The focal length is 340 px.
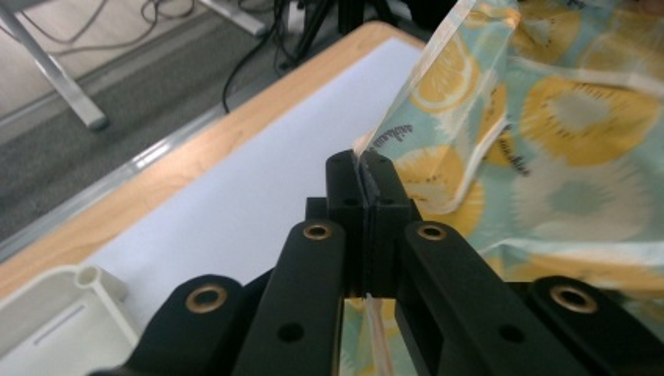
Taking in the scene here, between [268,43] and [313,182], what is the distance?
1361 millimetres

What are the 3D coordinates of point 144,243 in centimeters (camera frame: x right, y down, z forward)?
(-15.5, 4.6, 27.9)

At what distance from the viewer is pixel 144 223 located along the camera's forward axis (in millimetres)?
290

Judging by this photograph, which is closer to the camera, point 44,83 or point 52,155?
point 52,155

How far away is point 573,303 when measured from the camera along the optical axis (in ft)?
0.194

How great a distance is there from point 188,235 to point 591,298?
0.916 ft

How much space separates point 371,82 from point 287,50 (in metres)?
1.164

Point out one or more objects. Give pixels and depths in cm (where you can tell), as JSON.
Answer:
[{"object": "tray", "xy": [71, 312], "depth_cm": 24.6}, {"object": "bag", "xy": [547, 133]}]

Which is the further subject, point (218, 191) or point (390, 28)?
point (390, 28)

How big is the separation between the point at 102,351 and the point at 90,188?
40.86 inches

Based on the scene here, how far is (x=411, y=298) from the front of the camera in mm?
77

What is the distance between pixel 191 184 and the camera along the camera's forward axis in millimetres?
311

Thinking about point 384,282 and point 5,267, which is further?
point 5,267

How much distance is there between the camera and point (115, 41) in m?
1.477

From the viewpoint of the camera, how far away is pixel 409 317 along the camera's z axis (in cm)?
7.6

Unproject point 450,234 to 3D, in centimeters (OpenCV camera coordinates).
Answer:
(2.7, 1.0, 7.6)

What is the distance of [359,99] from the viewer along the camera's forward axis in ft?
1.215

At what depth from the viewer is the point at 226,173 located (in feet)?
1.042
